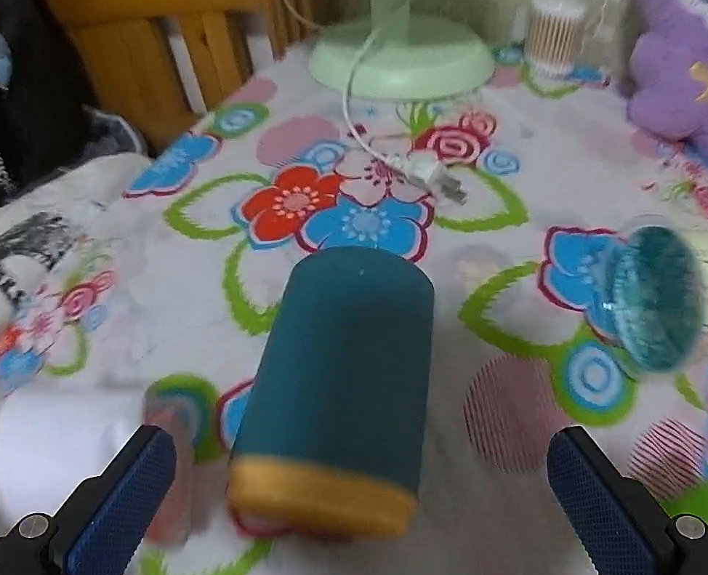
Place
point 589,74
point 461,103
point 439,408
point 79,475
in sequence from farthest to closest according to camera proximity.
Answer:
1. point 589,74
2. point 461,103
3. point 439,408
4. point 79,475

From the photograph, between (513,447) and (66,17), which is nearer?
(513,447)

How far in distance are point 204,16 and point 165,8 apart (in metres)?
0.07

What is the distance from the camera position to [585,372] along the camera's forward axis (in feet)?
0.63

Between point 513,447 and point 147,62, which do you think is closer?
point 513,447

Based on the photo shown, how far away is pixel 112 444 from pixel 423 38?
1.309ft

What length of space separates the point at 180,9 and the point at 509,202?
530mm

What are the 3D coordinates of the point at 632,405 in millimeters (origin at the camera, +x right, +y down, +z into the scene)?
(133, 55, 179)

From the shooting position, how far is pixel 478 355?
0.668ft

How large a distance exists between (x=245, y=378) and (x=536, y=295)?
153mm

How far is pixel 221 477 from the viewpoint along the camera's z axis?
0.18 metres

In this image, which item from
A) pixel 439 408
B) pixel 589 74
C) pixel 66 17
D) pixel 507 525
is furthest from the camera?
pixel 66 17

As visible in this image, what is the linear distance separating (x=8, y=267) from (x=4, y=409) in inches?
13.60

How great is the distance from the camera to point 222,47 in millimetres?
539

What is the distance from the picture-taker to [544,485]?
0.16 m

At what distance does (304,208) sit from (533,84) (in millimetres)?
251

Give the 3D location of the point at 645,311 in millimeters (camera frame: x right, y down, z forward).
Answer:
(150, 11, 196)

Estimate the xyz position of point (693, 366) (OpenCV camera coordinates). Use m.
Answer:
(0.181, 0.041, 0.186)

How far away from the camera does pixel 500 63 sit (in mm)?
382

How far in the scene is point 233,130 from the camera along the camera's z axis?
333 millimetres

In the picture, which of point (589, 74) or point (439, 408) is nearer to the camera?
point (439, 408)

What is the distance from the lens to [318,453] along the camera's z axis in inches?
4.99

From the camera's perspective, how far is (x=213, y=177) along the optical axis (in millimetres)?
299
